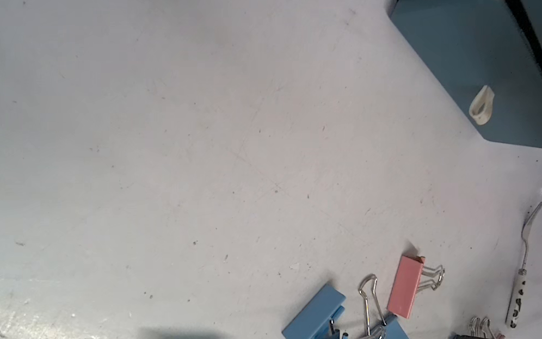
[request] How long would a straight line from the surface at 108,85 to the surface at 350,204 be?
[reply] about 18.6cm
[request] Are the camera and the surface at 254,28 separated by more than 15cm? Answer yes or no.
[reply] yes
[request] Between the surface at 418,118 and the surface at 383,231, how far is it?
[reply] about 9.0cm
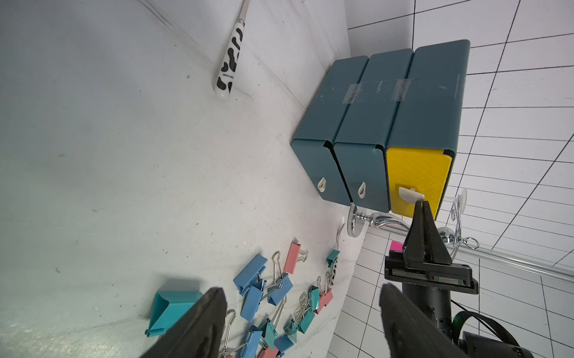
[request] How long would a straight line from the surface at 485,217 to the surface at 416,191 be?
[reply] about 63.0cm
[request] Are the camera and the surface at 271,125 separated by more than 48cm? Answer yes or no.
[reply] no
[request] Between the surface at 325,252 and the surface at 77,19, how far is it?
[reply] about 55.8cm
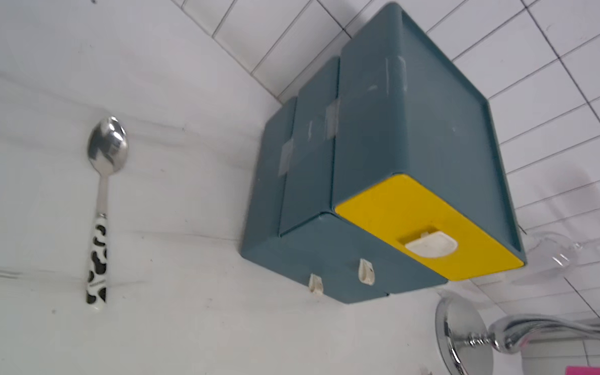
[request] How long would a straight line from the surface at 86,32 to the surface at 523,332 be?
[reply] about 74.3cm
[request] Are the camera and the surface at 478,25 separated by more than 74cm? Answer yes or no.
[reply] no
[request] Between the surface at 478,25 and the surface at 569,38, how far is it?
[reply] about 9.9cm
